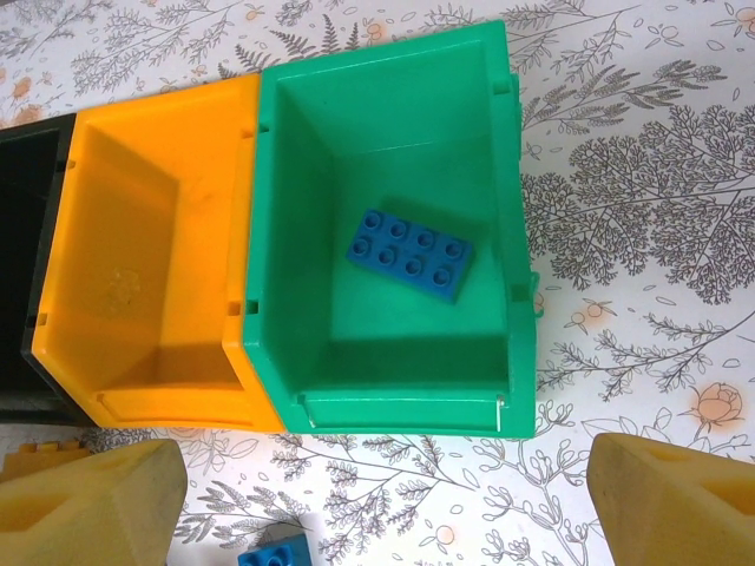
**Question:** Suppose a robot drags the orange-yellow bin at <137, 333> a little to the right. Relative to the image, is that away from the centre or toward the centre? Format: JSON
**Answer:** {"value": "toward the centre"}

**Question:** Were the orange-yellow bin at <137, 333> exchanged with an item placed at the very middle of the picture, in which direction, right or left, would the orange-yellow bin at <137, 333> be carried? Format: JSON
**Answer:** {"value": "right"}

